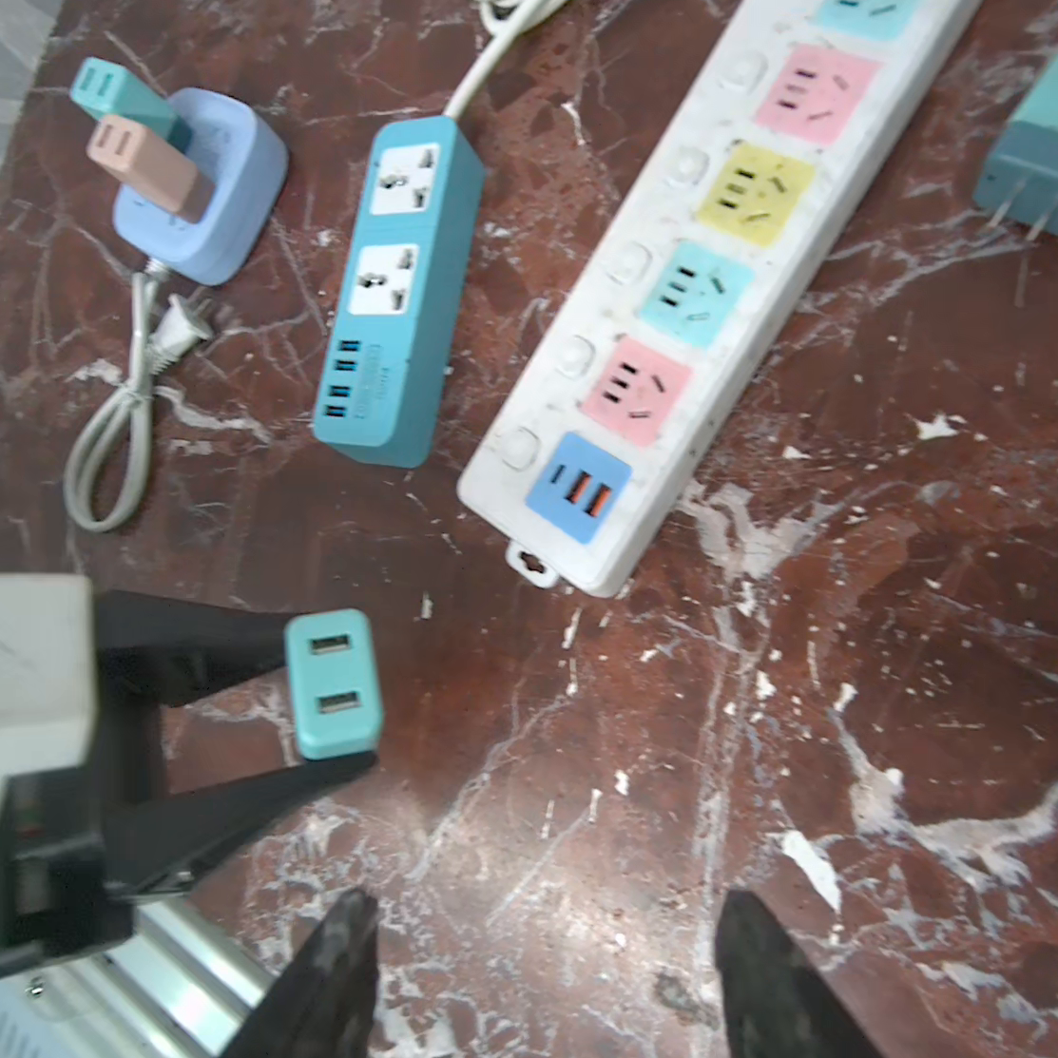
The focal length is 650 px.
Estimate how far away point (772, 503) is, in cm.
26.0
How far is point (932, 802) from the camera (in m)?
0.224
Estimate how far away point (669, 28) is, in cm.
31.2
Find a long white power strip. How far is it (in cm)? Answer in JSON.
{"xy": [819, 70], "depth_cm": 25.0}
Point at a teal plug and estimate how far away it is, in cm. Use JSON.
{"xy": [331, 664], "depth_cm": 20.7}
